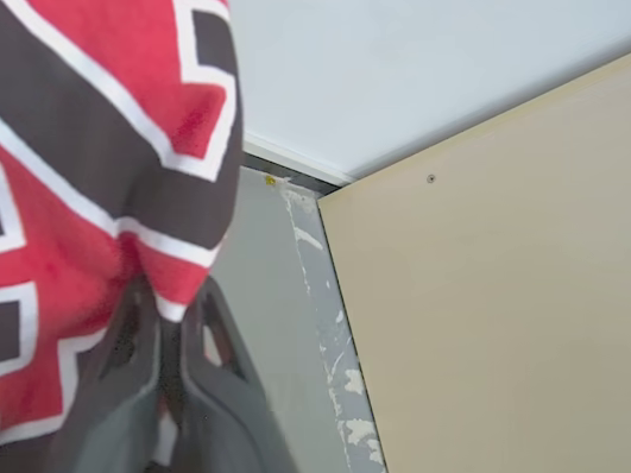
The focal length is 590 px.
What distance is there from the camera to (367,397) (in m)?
1.052

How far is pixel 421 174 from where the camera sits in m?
1.028

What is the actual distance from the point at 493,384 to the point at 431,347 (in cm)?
10.7

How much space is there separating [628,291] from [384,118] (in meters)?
0.401

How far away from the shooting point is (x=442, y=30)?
74.1 centimetres

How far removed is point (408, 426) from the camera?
1.013 m

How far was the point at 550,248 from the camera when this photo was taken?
36.03 inches

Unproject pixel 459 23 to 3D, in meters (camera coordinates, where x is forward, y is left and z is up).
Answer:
(0.735, -0.160, 0.246)

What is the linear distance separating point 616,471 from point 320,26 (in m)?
0.702

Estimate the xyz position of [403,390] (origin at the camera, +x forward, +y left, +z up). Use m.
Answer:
(1.020, -0.145, -0.261)

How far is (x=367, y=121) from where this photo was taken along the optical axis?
2.973ft

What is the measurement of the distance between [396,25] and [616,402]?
57.7cm

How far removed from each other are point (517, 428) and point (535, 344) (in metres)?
0.130

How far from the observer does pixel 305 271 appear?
3.359 feet

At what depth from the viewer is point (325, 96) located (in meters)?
0.814

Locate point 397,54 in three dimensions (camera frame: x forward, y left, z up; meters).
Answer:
(0.764, -0.095, 0.223)

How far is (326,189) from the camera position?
3.731 ft
